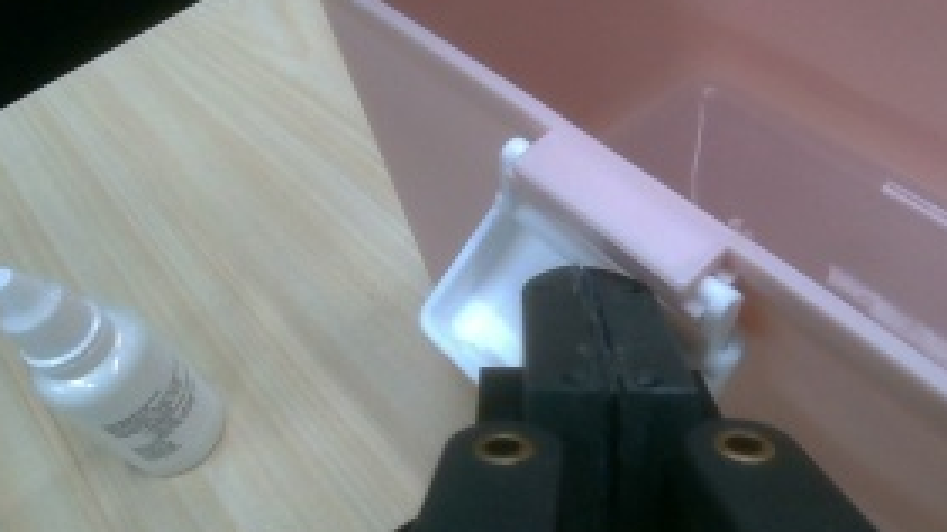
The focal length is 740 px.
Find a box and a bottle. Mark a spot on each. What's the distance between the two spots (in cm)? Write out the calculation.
Box: pixel (861, 92), depth: about 26.0 cm
Bottle: pixel (116, 385), depth: about 18.9 cm
Offset in the image plane: about 24.5 cm
Depth offset = 26.0 - 18.9 = 7.1 cm
Straight-line distance = sqrt(offset in the image plane^2 + depth offset^2) = sqrt(24.5^2 + 7.1^2) = 25.5 cm
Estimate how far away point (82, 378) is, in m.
0.185
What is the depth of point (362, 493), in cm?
21.5
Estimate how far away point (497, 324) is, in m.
0.103
